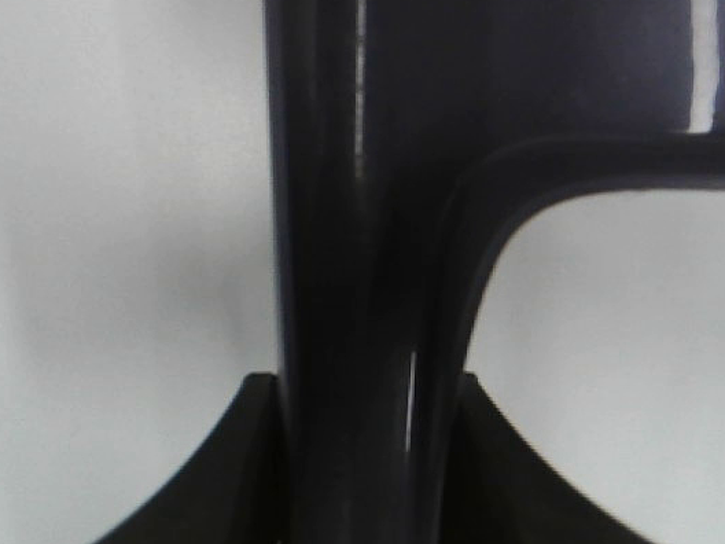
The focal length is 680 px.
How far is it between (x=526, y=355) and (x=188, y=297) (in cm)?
8.4

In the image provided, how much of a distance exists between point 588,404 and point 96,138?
0.14m

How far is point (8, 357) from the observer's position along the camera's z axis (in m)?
0.16

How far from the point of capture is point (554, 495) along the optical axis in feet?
0.27

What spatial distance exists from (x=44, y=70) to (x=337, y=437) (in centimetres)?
9.7

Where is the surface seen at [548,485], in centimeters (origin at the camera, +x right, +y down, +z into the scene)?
(2.3, 2.6, 8.4)

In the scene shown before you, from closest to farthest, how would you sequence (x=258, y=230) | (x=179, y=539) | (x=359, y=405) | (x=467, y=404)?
1. (x=179, y=539)
2. (x=467, y=404)
3. (x=359, y=405)
4. (x=258, y=230)

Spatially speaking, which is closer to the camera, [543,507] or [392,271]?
[543,507]

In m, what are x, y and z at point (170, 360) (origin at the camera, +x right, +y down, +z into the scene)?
(-0.046, 0.021, 0.164)

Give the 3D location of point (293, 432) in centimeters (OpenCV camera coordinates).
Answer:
(-1.3, 3.0, 12.7)

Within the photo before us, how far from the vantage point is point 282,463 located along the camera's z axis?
11.0cm

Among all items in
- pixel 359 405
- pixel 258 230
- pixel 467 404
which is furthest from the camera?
pixel 258 230

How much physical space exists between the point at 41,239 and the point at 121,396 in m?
0.04

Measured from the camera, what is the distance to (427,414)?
127 millimetres

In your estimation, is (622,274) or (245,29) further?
(622,274)

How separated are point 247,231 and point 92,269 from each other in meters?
0.04

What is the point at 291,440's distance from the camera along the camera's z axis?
0.13m

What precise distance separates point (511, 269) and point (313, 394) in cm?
6.3

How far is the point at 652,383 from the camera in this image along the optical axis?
0.18 meters

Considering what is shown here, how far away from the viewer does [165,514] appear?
0.08 metres

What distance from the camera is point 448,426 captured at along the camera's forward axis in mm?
103

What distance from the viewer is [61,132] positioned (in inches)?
5.72

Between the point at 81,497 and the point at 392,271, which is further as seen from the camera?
the point at 81,497
